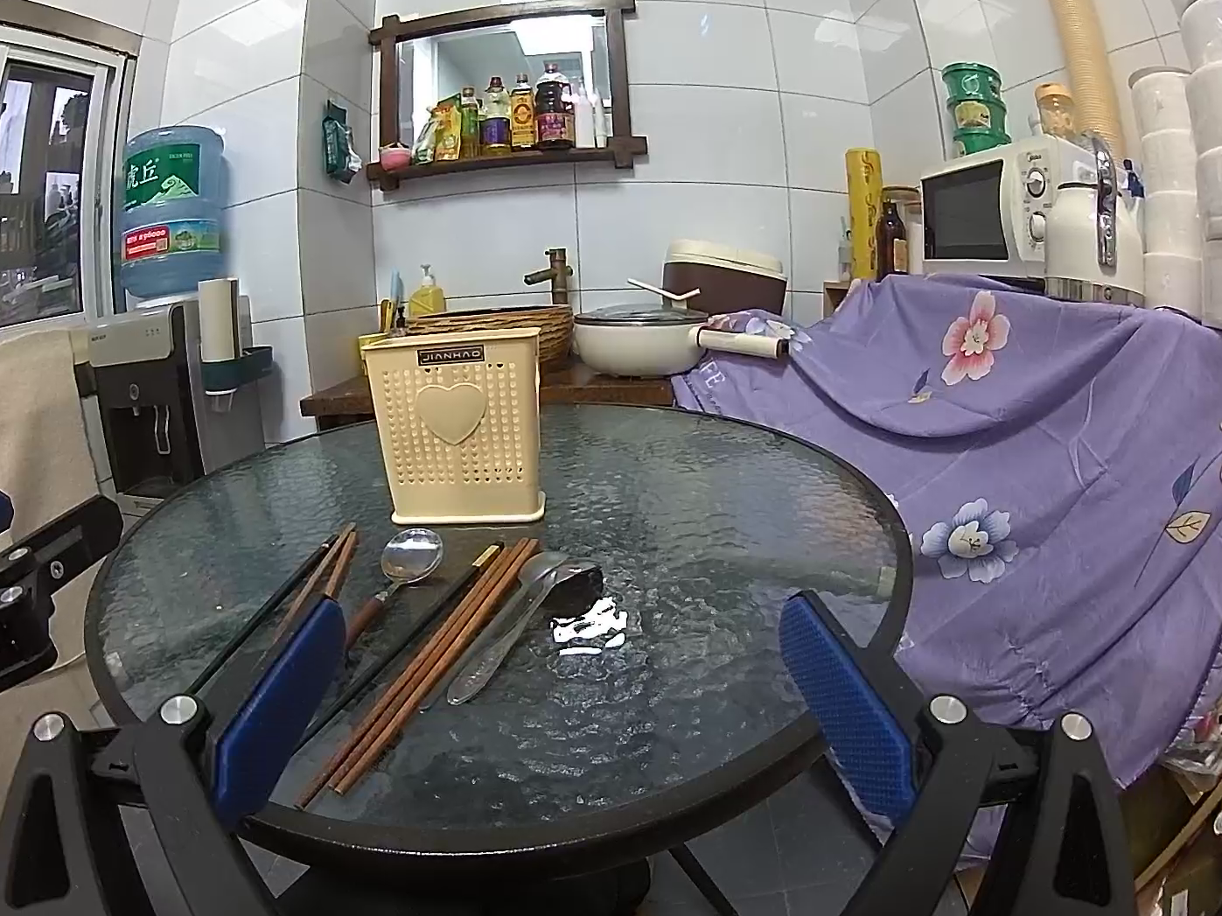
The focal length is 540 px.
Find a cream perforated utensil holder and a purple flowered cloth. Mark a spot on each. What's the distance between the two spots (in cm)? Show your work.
Cream perforated utensil holder: pixel (455, 401), depth ~ 42.2 cm
Purple flowered cloth: pixel (946, 405), depth ~ 66.5 cm
Gap in the image plane ~ 67.0 cm
Depth gap = 66.5 - 42.2 = 24.3 cm
Total distance = sqrt(gap in the image plane**2 + depth gap**2) = sqrt(67.0**2 + 24.3**2) = 71.3 cm
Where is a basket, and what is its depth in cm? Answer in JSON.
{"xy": [552, 318], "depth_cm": 112.2}
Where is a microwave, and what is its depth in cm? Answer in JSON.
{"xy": [989, 203], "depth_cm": 66.8}
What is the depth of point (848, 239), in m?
1.28
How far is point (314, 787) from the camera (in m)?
0.18
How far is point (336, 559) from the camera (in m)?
0.39
